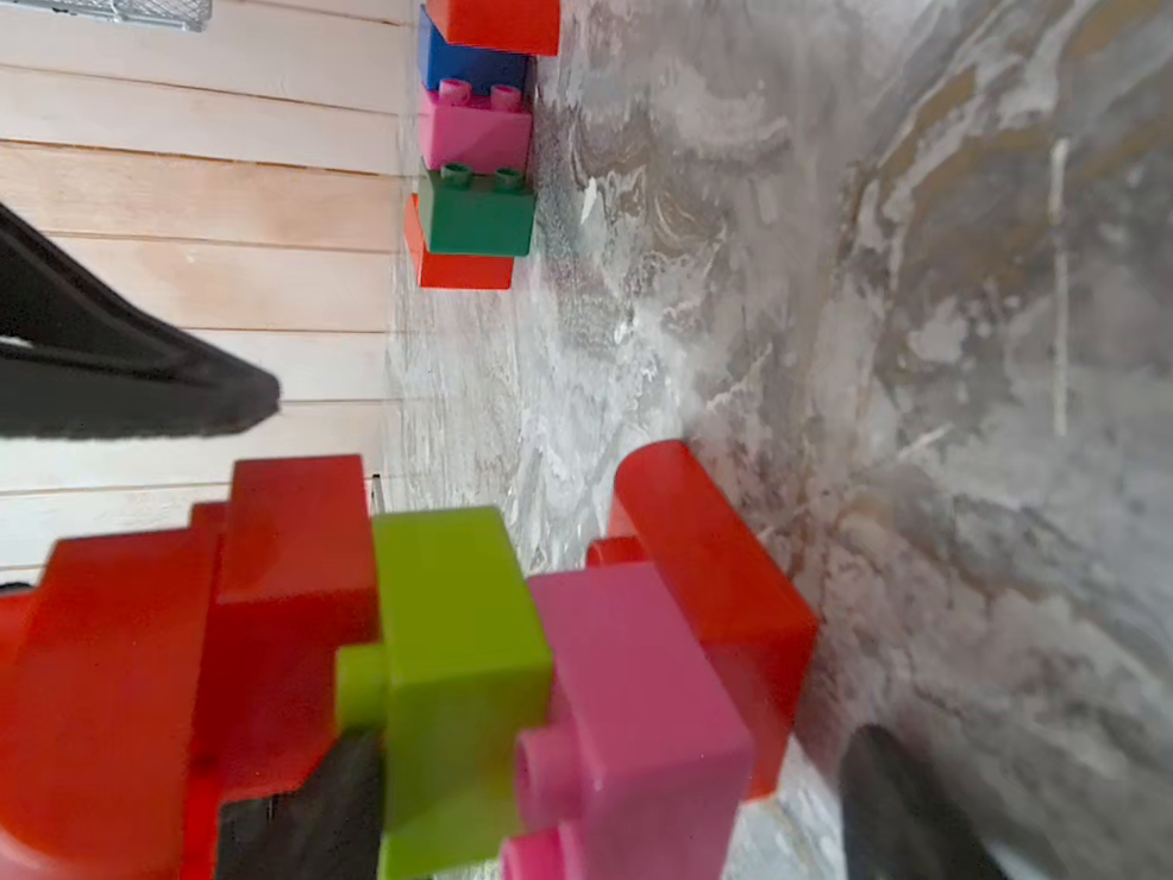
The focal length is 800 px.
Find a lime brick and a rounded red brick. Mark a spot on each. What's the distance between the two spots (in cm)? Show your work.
Lime brick: pixel (463, 668), depth ≈ 9.1 cm
Rounded red brick: pixel (81, 730), depth ≈ 8.4 cm
Difference across the image ≈ 3.9 cm
Depth difference = 9.1 − 8.4 = 0.7 cm
Total distance = √(difference across the image² + depth difference²) = √(3.9² + 0.7²) = 4.0 cm
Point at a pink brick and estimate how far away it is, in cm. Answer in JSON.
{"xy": [634, 754], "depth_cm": 8.7}
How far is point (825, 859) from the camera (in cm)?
11.0
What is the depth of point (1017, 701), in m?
0.081
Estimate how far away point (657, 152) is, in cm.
16.4
